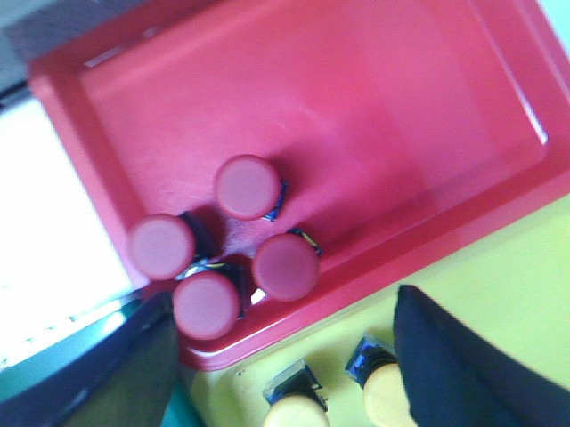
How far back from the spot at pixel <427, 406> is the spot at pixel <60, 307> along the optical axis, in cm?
23
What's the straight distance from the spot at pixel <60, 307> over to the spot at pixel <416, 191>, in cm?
27
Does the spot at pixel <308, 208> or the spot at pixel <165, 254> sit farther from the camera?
spot at pixel <308, 208>
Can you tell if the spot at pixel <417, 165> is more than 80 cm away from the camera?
No
